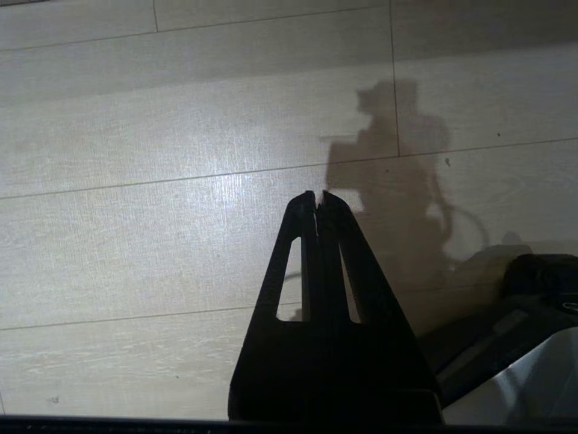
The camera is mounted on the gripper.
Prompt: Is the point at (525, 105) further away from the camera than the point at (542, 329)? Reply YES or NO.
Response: YES.

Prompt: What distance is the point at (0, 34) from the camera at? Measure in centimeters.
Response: 50.5

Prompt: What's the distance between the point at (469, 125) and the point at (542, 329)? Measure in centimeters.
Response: 29.8

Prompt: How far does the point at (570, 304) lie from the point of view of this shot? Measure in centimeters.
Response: 36.3

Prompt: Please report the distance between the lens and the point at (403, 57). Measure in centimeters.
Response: 51.3

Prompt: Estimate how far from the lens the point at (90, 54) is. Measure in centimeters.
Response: 51.1

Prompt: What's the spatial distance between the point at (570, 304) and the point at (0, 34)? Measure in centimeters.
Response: 72.9

